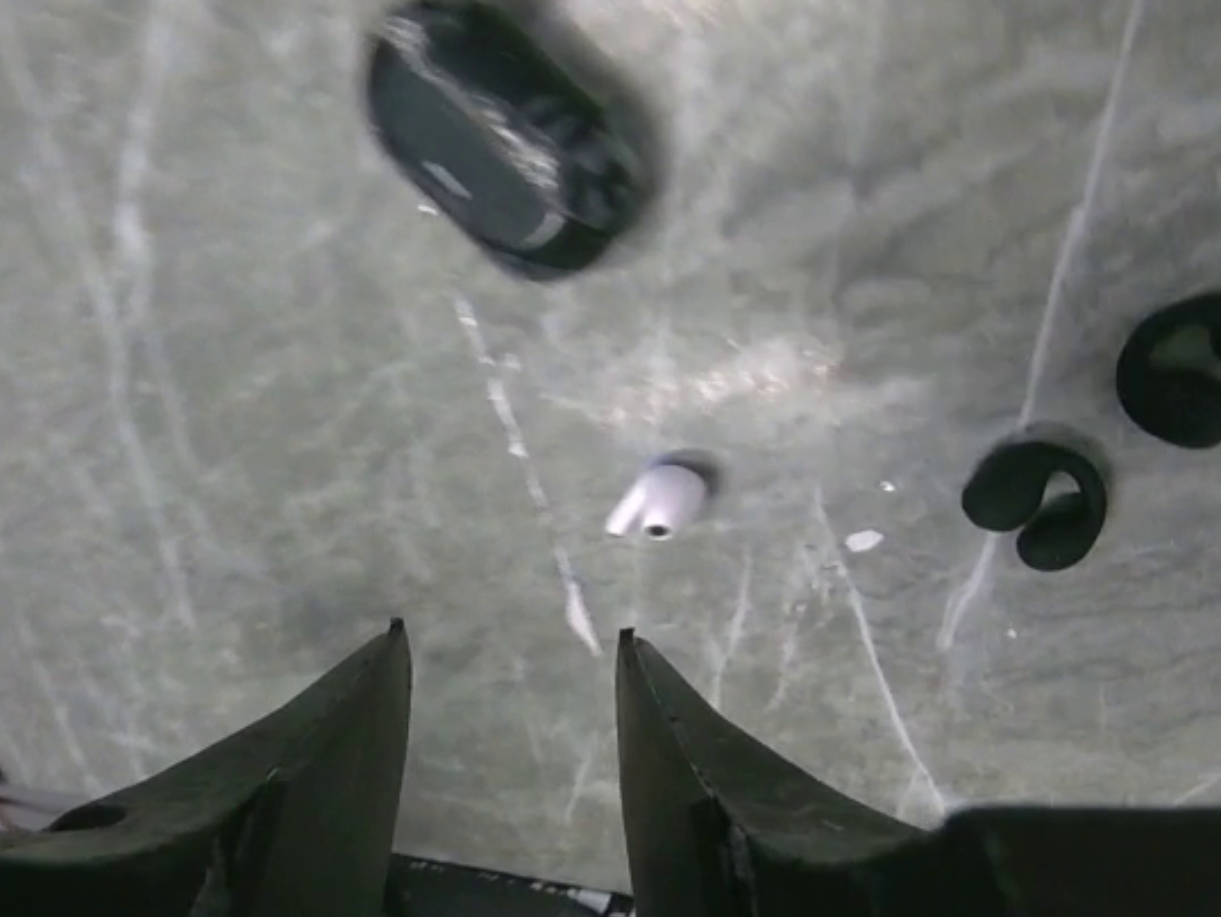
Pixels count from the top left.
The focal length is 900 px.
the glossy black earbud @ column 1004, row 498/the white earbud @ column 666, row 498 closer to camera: glossy black earbud
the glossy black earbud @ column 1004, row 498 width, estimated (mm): 18
